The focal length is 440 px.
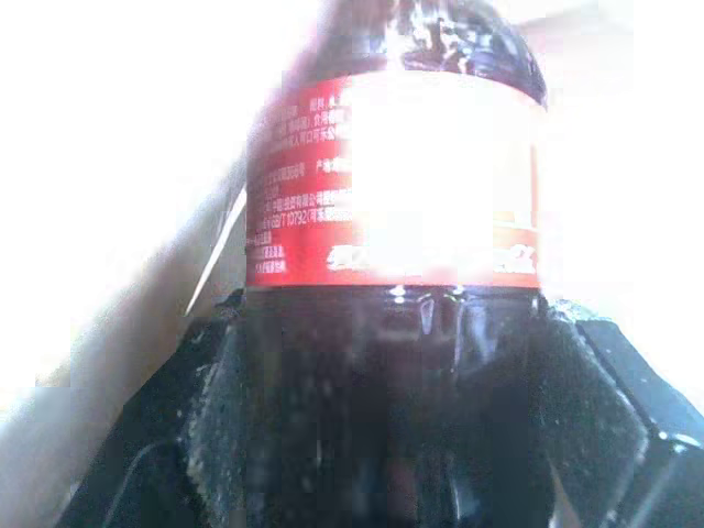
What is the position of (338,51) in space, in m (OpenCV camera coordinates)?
(-0.002, -0.036, 0.071)

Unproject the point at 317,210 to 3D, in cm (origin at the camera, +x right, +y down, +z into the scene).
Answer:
(-0.5, -0.9, 6.8)

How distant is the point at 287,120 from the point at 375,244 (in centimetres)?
2.7

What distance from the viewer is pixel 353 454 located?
0.217 feet

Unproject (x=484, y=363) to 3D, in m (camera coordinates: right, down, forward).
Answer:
(0.022, 0.015, 0.069)

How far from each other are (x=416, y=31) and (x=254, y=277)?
5.0 cm

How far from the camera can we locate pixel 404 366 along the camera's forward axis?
6.4 cm

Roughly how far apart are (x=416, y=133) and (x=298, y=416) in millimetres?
48

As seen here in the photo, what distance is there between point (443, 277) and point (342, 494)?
1.45 inches

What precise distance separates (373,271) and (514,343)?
28 millimetres

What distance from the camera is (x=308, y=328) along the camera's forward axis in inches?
2.61

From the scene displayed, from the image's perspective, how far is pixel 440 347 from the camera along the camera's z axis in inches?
2.57

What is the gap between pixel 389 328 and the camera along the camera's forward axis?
0.208 ft

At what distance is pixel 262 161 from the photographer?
7.6 cm

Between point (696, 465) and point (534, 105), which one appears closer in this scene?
point (696, 465)

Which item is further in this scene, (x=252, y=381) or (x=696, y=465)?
(x=252, y=381)

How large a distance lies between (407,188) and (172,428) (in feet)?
0.157

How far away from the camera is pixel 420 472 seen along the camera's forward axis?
0.218 feet

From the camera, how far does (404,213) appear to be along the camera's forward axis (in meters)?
0.065

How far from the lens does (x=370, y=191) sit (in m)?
0.066
